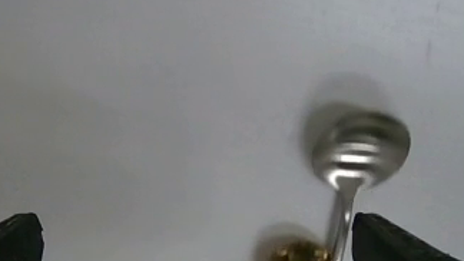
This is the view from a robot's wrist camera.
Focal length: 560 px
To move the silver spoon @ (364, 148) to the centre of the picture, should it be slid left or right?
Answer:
left
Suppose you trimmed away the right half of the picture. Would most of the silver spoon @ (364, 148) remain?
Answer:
no
